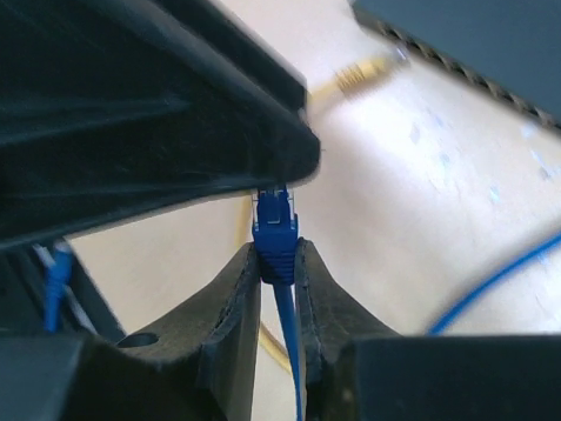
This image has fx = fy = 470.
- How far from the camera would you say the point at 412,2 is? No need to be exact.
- Somewhere near 25 centimetres.
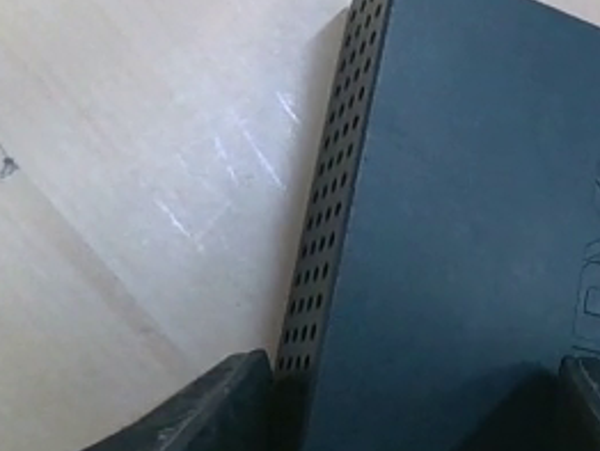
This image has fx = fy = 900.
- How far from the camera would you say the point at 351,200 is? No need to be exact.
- Somewhere near 14 centimetres.
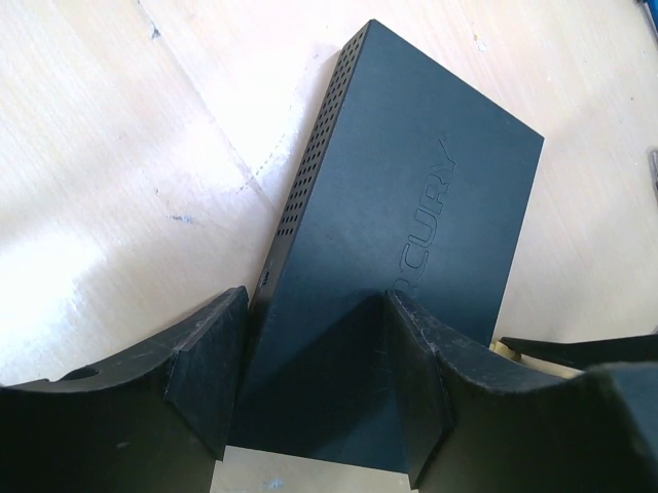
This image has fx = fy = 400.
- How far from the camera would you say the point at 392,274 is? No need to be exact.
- Somewhere near 15 centimetres.
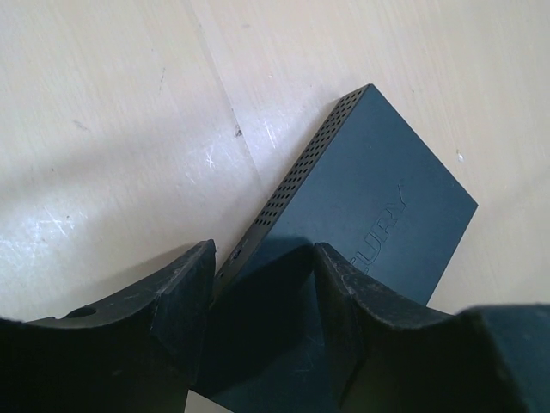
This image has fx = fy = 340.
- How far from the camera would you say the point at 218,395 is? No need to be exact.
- Somewhere near 13 centimetres.
